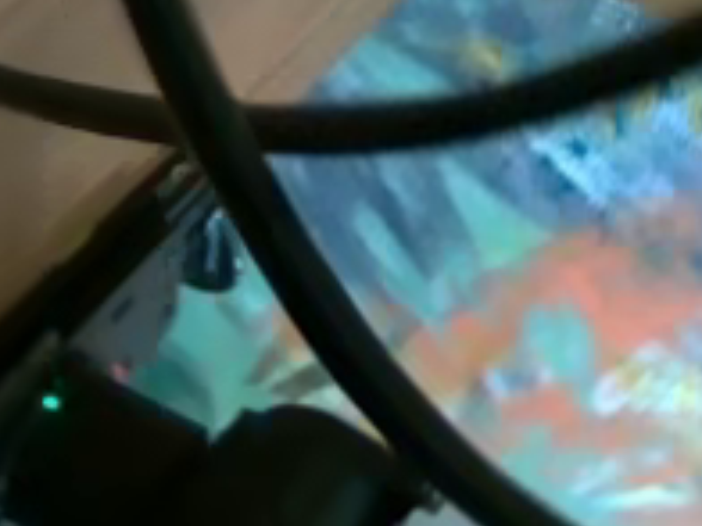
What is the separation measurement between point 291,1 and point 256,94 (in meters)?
0.051

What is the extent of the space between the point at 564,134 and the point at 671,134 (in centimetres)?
9.4

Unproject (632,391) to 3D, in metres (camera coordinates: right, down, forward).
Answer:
(0.282, 0.128, 1.142)

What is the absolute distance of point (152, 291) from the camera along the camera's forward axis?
51.2 cm

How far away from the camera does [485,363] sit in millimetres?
1215

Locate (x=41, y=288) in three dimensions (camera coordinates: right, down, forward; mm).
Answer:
(-118, 9, 473)

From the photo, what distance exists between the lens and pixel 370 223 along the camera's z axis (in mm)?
1162

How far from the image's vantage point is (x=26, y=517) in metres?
0.431

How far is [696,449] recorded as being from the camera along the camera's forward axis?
1.150m

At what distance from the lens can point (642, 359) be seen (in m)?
1.107

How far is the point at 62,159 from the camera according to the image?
44.8cm

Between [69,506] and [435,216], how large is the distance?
0.724 meters

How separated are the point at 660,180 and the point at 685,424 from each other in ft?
0.980

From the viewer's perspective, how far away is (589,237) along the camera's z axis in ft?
3.402

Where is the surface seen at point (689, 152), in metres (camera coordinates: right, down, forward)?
(0.278, -0.091, 0.925)

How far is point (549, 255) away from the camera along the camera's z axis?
1.078 meters
